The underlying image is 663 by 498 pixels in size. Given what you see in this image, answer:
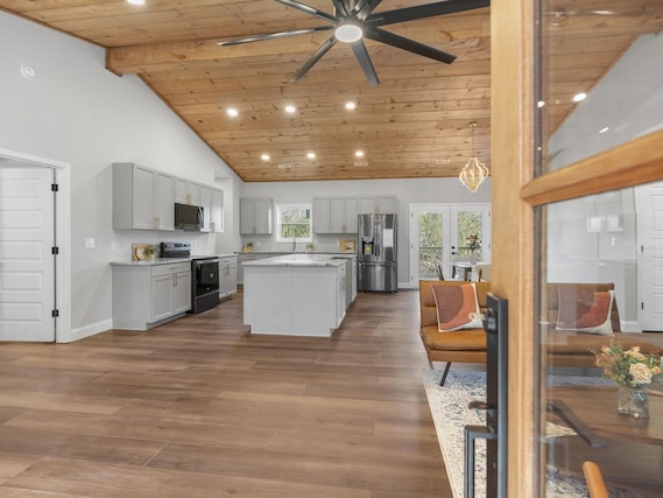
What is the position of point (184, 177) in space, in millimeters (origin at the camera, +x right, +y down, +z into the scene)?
(-2607, -1266, 6520)

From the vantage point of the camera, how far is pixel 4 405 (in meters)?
2.73

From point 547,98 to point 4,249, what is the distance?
562 centimetres

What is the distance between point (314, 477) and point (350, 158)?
21.8 feet

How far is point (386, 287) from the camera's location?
26.5ft

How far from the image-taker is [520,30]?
45 cm

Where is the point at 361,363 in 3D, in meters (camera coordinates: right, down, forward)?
(0.30, 1.12, 3.54)

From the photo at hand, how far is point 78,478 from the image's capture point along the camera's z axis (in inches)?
74.9

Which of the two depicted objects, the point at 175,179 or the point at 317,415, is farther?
the point at 175,179

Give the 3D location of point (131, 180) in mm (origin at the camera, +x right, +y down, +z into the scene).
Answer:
(-2703, -930, 4972)

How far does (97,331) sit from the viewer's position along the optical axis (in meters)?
4.77

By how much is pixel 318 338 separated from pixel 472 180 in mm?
3562

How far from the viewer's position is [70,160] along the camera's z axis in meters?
4.40

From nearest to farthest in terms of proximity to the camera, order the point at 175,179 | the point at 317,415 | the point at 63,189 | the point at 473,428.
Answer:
1. the point at 473,428
2. the point at 317,415
3. the point at 63,189
4. the point at 175,179

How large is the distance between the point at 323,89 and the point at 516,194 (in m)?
5.57

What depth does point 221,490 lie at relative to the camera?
1.79 metres

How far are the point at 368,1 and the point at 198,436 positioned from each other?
3.00m

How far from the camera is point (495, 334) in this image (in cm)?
51

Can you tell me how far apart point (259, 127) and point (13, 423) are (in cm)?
551

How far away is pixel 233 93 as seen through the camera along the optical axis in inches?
227

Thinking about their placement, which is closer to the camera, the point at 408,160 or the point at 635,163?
the point at 635,163

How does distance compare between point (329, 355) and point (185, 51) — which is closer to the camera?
point (329, 355)

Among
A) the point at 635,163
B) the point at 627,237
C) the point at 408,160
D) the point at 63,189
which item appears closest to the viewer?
the point at 635,163
